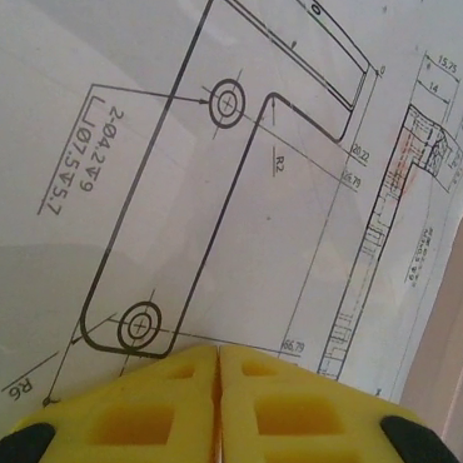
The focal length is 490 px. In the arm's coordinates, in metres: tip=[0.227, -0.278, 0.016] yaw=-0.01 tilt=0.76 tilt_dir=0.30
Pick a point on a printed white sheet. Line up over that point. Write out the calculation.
Printed white sheet: pixel (219, 137)
Spot straight below the gripper: (212, 367)
Error right in the picture ≈ 0.004 m
Error up in the picture ≈ 0.044 m
Picture right, in the arm's axes = (cos(yaw), sin(yaw)) = (cos(-0.01), sin(-0.01)) = (1.000, -0.010)
Picture up, in the arm's axes = (-sin(yaw), cos(yaw)) = (0.010, 1.000)
Move = error right × picture right + error up × picture up = 0.004 × (1.000, -0.010) + 0.044 × (0.010, 1.000) = (0.004, 0.044) m
New position = tip + move = (0.227, -0.278) + (0.004, 0.044) = (0.231, -0.234) m
Distance to move = √(0.004² + 0.044²) = 0.044 m
Lined up to begin with (within 0.02 m)? 0.044 ≥ 0.02, so no
